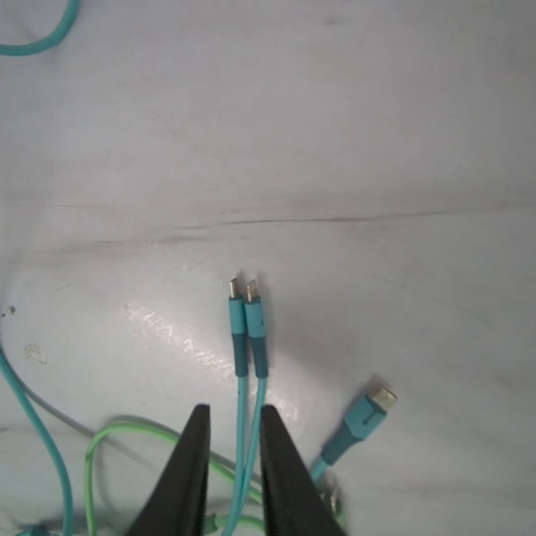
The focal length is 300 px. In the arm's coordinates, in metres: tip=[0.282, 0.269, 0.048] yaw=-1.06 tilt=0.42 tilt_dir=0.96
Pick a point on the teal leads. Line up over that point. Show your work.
Teal leads: at (255, 319)
Where the gripper would land: (251, 376)
Gap right in the picture ≈ 0.002 m
Gap up in the picture ≈ 0.024 m
Picture right, in the arm's axes = (cos(yaw), sin(yaw)) = (cos(-1.06), sin(-1.06)) = (0.489, -0.872)
Picture up, in the arm's axes = (-sin(yaw), cos(yaw)) = (0.872, 0.489)
Move = gap right · picture right + gap up · picture up = 0.002 · (0.489, -0.872) + 0.024 · (0.872, 0.489) = (0.022, 0.010) m
New position = tip + move = (0.282, 0.269) + (0.022, 0.010) = (0.304, 0.279) m
Length of the move = √(0.022² + 0.010²) = 0.024 m
Lined up already (within 0.02 m)? 0.024 ≥ 0.02, so no
